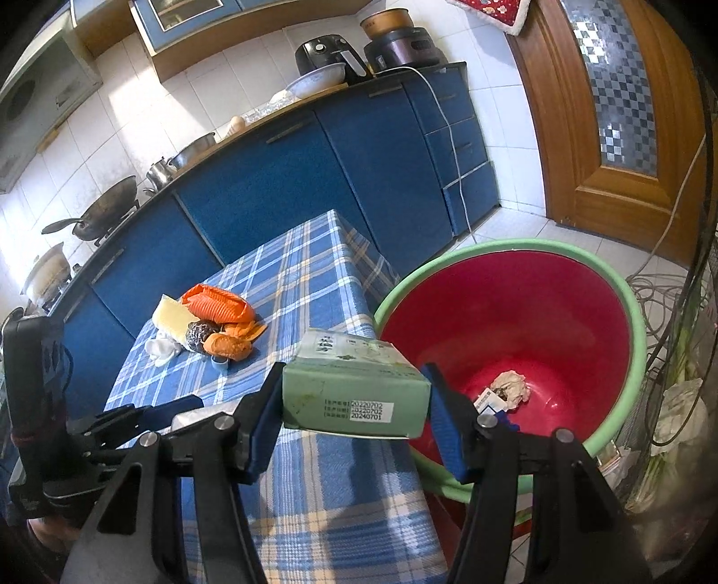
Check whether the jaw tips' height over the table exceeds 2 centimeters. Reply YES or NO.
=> YES
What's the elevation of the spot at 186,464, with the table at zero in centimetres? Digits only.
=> 10.2
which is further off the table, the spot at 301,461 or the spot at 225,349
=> spot at 225,349
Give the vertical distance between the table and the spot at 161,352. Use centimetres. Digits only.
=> 2.6
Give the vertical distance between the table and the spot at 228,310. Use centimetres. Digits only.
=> 3.9
